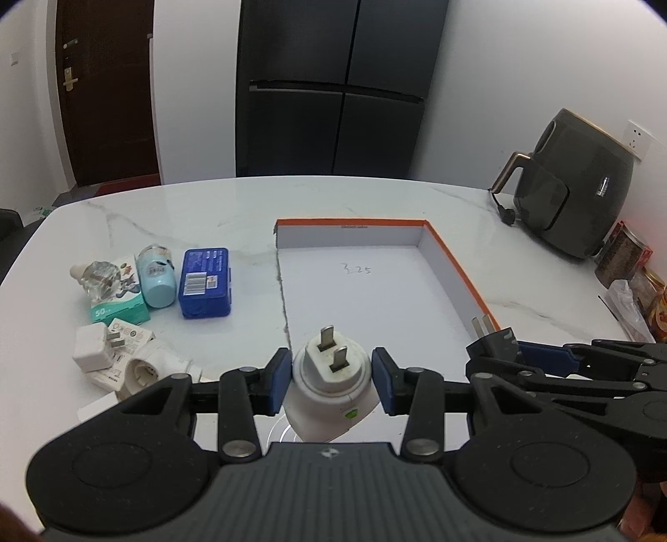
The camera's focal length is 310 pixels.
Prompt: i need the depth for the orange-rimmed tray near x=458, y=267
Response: 390mm

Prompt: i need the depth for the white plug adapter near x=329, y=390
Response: 132mm

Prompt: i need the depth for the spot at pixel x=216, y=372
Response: 292mm

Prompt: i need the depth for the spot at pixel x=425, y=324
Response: 371mm

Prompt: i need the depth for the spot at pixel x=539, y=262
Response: 526mm

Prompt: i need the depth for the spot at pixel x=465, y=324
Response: 375mm

